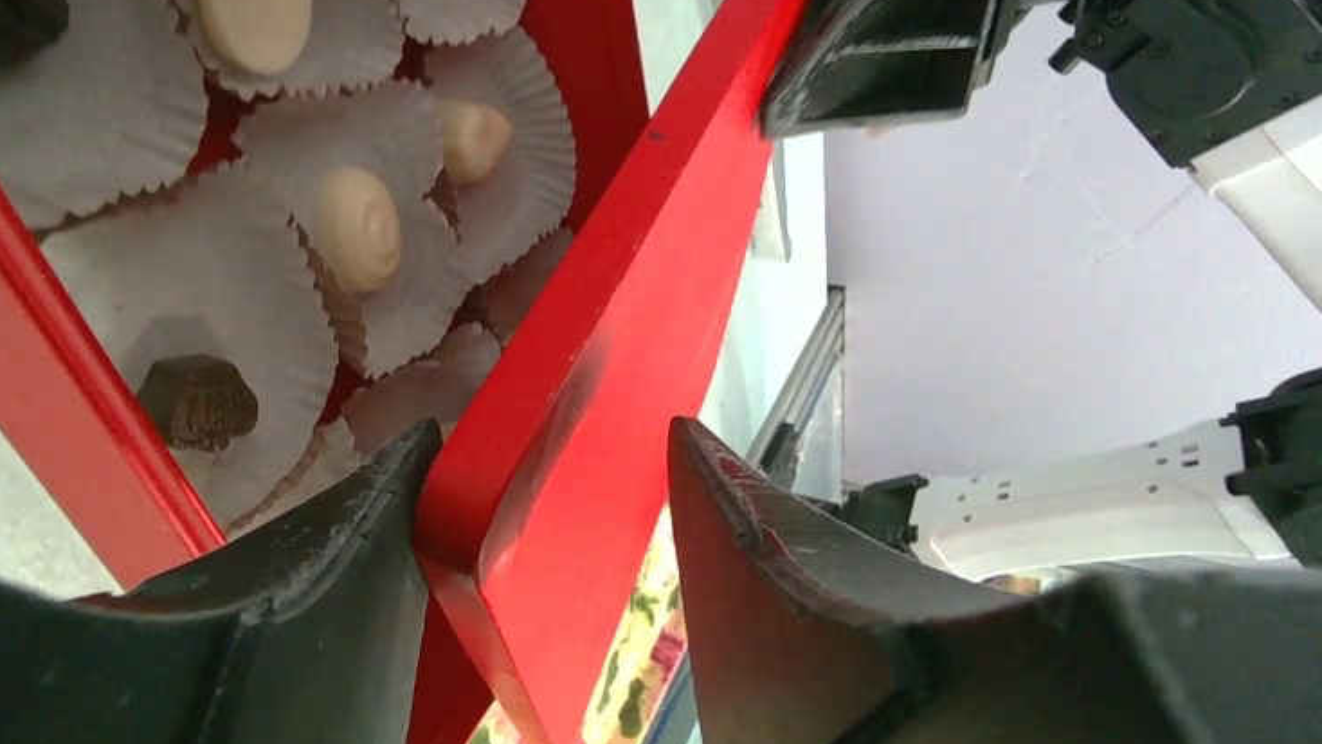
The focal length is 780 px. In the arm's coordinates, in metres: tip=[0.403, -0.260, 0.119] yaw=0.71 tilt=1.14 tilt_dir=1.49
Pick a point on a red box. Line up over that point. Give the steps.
Red box: at (544, 487)
Spot straight below the gripper: (551, 428)
Offset right in the image ≈ -0.015 m
Offset up in the image ≈ -0.005 m
Image right, in the arm's axes = (cos(yaw), sin(yaw)) = (cos(0.71), sin(0.71)) = (0.758, 0.652)
Image up, in the arm's axes = (-sin(yaw), cos(yaw)) = (-0.652, 0.758)
Move = offset right · image right + offset up · image up = -0.015 · (0.758, 0.652) + (-0.005) · (-0.652, 0.758) = (-0.008, -0.014) m
Goal = tip + move = (0.403, -0.260) + (-0.008, -0.014) = (0.395, -0.274) m
Distance to move = √((-0.008)² + (-0.014)²) = 0.016 m
Lined up before the move (within 0.02 m)? 0.016 < 0.02, so yes
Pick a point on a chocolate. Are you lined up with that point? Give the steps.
Chocolate: at (195, 397)
Spot straight below the gripper: (551, 428)
Offset right in the image ≈ -0.014 m
Offset up in the image ≈ -0.004 m
Image right, in the arm's axes = (cos(yaw), sin(yaw)) = (cos(0.71), sin(0.71)) = (0.758, 0.652)
Image up, in the arm's axes = (-sin(yaw), cos(yaw)) = (-0.652, 0.758)
Move = offset right · image right + offset up · image up = -0.014 · (0.758, 0.652) + (-0.004) · (-0.652, 0.758) = (-0.008, -0.012) m
Goal = tip + move = (0.403, -0.260) + (-0.008, -0.012) = (0.395, -0.272) m
Distance to move = √((-0.008)² + (-0.012)²) = 0.014 m
Lined up (within 0.02 m)? 0.014 < 0.02, so yes
